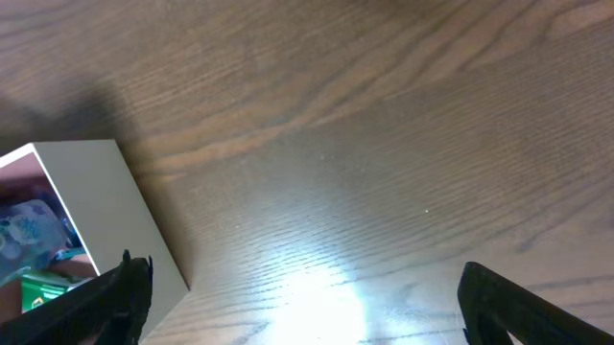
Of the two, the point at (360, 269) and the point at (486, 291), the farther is the point at (360, 269).
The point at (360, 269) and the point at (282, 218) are 95 millimetres apart.
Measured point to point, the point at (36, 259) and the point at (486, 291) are 391 millimetres apart.
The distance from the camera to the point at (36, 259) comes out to 307 millimetres.
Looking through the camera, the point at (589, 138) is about 274 millimetres away.
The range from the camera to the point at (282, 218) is 321 millimetres.
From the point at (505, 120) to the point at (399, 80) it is 102 millimetres.
